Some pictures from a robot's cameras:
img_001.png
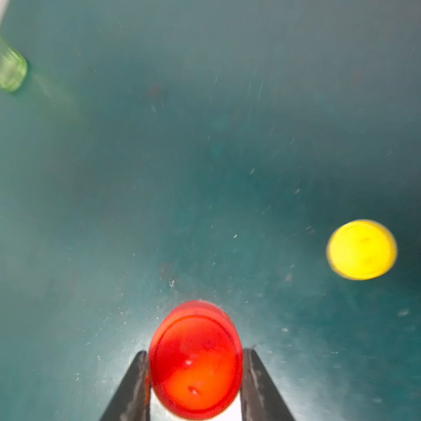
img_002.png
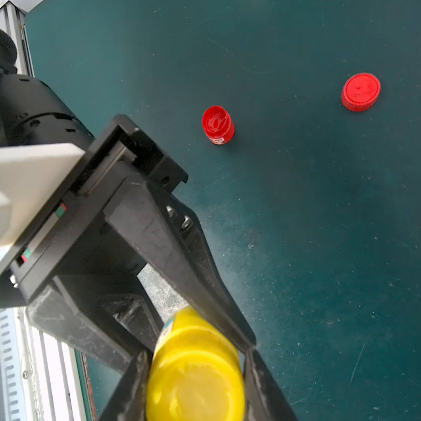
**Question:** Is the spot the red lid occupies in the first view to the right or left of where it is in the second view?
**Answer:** Left

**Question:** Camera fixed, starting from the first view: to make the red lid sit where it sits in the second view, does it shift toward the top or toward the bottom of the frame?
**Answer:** Toward the top

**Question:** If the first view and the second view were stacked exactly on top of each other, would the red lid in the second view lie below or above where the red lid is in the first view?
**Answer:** Above

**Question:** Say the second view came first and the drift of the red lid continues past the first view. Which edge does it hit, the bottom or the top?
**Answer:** The bottom

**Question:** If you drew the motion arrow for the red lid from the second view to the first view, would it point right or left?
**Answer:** Left

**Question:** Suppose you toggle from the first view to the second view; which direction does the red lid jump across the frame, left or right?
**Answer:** Right

